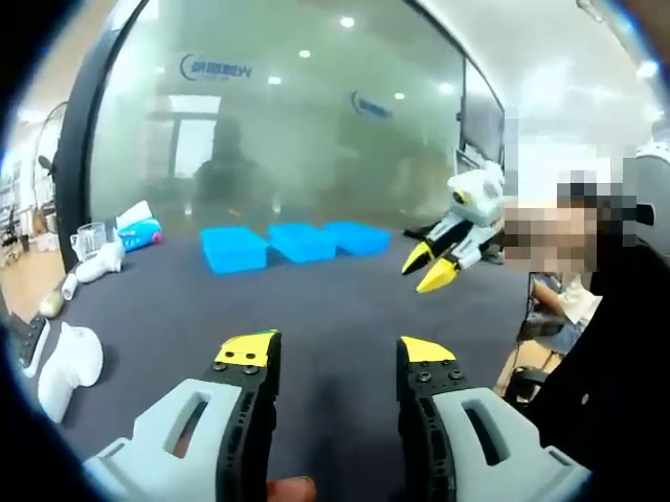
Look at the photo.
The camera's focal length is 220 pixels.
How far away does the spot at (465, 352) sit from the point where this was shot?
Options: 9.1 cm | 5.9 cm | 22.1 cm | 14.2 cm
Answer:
22.1 cm
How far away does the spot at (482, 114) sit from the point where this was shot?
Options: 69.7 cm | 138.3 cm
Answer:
69.7 cm
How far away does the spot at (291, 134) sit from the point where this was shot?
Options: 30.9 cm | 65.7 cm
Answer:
65.7 cm
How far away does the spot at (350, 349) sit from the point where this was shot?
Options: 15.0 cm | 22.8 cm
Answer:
22.8 cm
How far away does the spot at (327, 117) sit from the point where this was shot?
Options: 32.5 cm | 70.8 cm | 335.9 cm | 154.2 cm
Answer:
70.8 cm
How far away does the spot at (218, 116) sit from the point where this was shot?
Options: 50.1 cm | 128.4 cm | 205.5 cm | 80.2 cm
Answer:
50.1 cm
